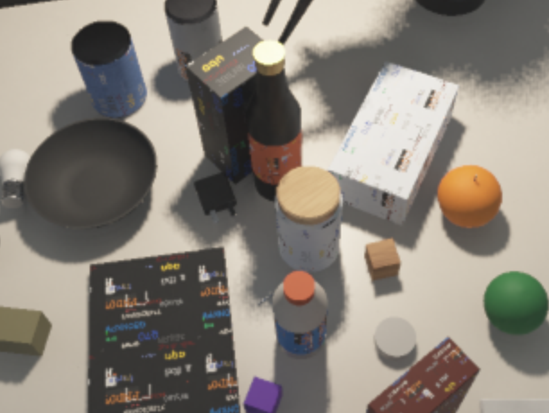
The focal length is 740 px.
Can you tell me whether the spot at x=266, y=35 or the block at pixel x=9, y=329 is closer to the camera?
=> The block at pixel x=9, y=329 is closest.
what is distance of the spot at x=225, y=295 to the camera
Round it.
=> It's roughly 33 inches from the lens.
The spot at x=291, y=78 vs the cap at pixel x=395, y=338: how much deeper into the scene is the first? Round it.
=> About 8 inches.
From where the camera is, is the spot at x=70, y=210 the more distant one compared to the spot at x=275, y=112? Answer yes or no.
=> yes
Along the viewing direction, how far away is the can at pixel x=192, y=24? Round it.
=> The camera is 35 inches from the can at pixel x=192, y=24.
How far does the camera sit from the spot at x=90, y=128? Round it.
=> The spot at x=90, y=128 sits about 37 inches away.
Looking at this photo, what's the depth of the spot at x=158, y=40? Round it.
=> The spot at x=158, y=40 sits about 41 inches away.
Say how far the block at pixel x=9, y=329 is from the cap at pixel x=395, y=338. Round it.
=> About 16 inches, straight-line.
